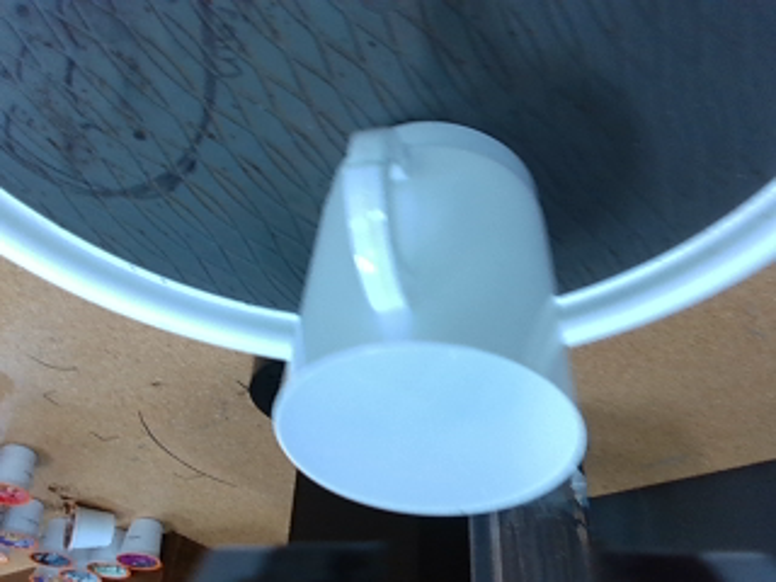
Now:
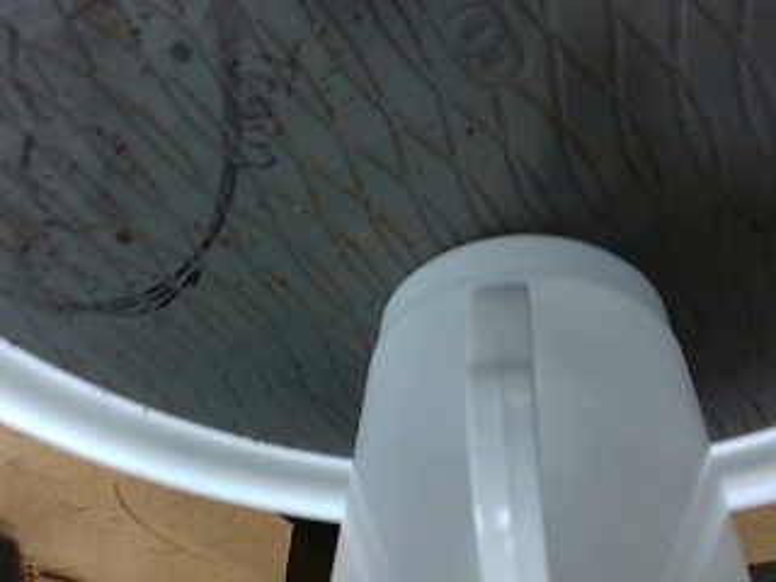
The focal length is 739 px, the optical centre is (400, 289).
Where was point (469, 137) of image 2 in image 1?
[372, 48]
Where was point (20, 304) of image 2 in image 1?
[67, 192]
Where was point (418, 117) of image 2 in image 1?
[335, 35]
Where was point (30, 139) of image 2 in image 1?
[71, 62]
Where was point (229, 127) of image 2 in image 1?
[206, 47]
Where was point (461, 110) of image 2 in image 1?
[364, 28]
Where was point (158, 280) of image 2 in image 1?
[166, 168]
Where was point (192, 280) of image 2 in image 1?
[190, 167]
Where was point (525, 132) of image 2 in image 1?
[409, 43]
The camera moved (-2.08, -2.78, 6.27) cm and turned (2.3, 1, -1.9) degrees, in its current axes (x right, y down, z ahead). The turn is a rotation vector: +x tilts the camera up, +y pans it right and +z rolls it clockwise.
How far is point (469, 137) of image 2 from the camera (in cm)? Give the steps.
Match in image 1: (372, 48)
Lens distortion: small
Corrected for the turn = (372, 48) rotated by (-2.3, -1, 1.9) degrees = (367, 79)
Shift in x = 367 - 469 = -102 px
Pixels from centre = 367 - 400 = -33 px
Depth = (focal length * move right - pixels from centre * move ahead) / shift = (739 * (-2.08) - (-33) * 6.27) / (-102) = (-1537.12 - (-206.91)) / (-102) = -1330.21 / (-102) = 13.0 cm
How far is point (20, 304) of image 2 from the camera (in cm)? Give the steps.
Match in image 1: (67, 192)
Lens distortion: small
Corrected for the turn = (67, 192) rotated by (-2.3, -1, 1.9) degrees = (56, 210)
Shift in y = 210 - 304 = -94 px
Pixels from centre = 210 - 289 = -79 px
Depth = (focal length * move down - pixels from centre * move ahead) / shift = (739 * (-2.78) - (-79) * 6.27) / (-94) = (-2054.42 - (-495.33)) / (-94) = -1559.09 / (-94) = 16.6 cm
